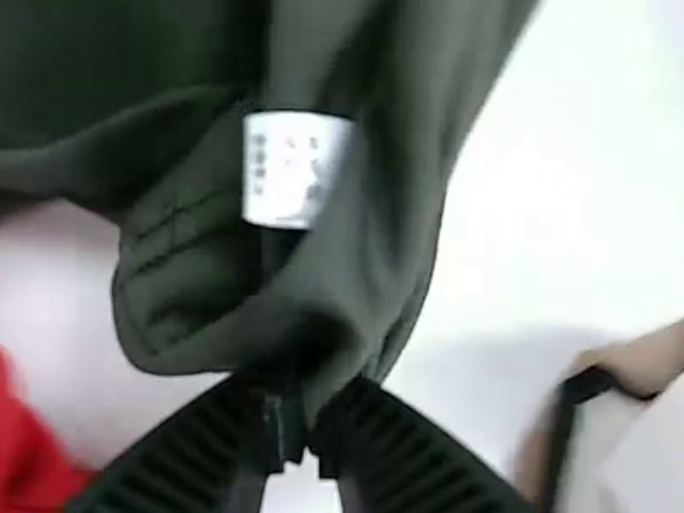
Tell me how far into the scene pixel (549, 138) sits, measured from the camera.
Answer: Approx. 7.5 inches
how far away is pixel (355, 396) from the camera in this shot
Answer: Approx. 5.0 inches
What's the straight distance from pixel (355, 396) over to pixel (219, 512)?
Answer: Approx. 1.4 inches
